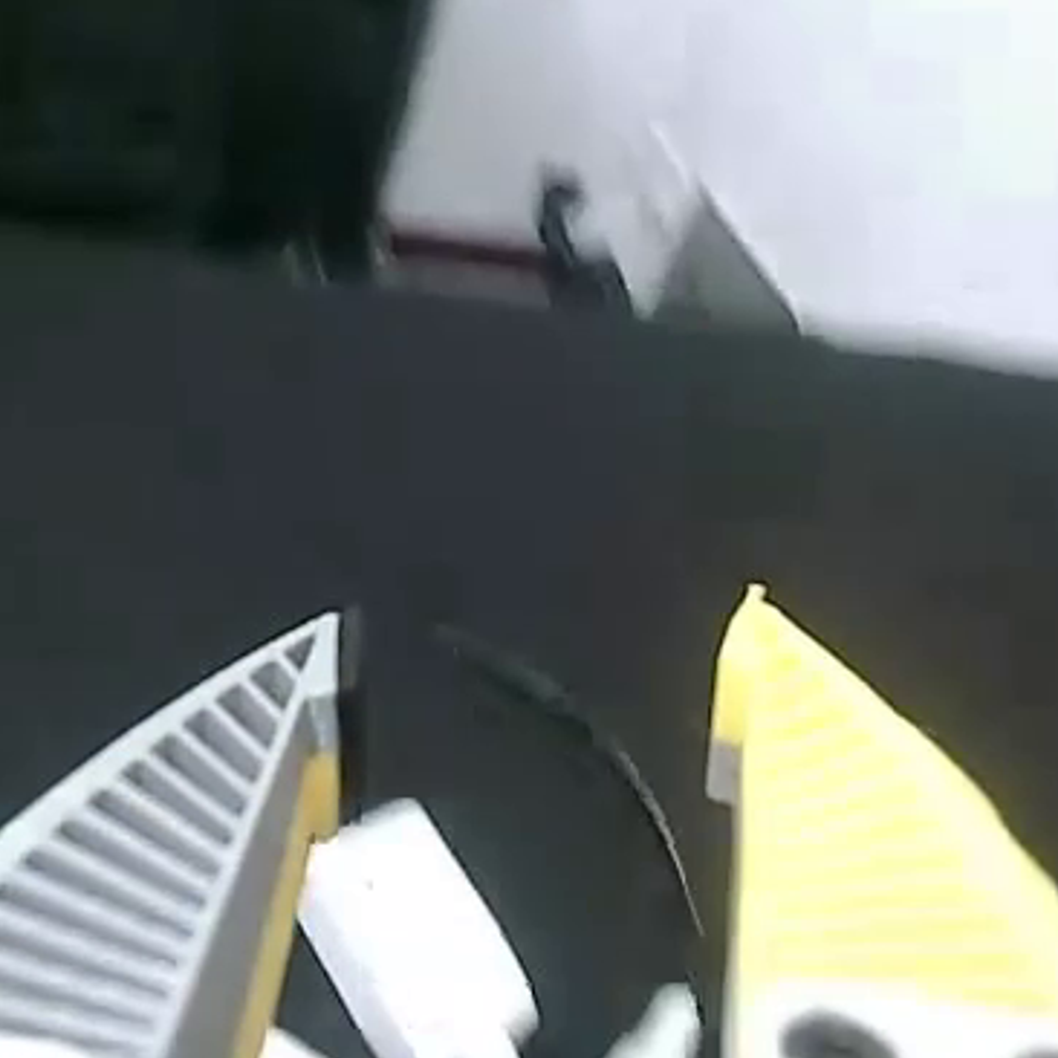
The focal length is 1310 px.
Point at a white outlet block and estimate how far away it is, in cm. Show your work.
Location: (414, 952)
Opposite edges: (347, 1007), (495, 922)
Size in the image = √((495 − 347)² + (1007 − 922)²) = 171 px
Physical size ≈ 3.3 cm
Distance from the camera = focal length × physical size ÷ size in the image = 1310 × 3.3 ÷ 171 = 25.3 cm
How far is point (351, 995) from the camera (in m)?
0.255
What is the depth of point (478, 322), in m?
0.460
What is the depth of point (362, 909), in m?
0.257
